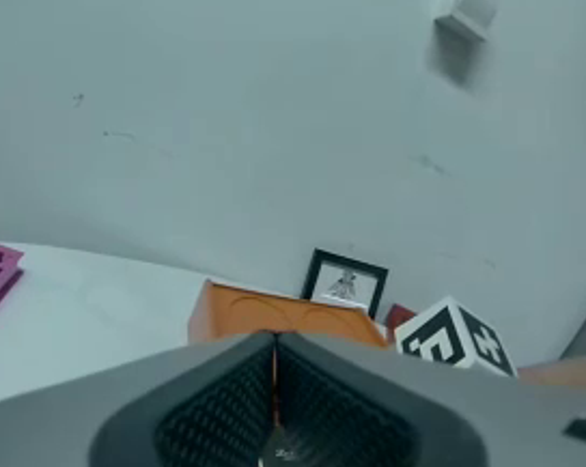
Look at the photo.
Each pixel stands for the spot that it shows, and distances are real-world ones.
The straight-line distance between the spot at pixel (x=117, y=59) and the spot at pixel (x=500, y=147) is 69.5cm.
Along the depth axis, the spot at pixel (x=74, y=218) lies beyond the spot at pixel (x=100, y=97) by 6.8cm.
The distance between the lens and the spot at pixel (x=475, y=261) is 67.7cm.
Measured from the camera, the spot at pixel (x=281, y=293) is 60.1cm away.
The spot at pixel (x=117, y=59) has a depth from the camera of 38.0cm.
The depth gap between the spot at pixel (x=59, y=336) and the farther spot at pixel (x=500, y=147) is 26.3cm.
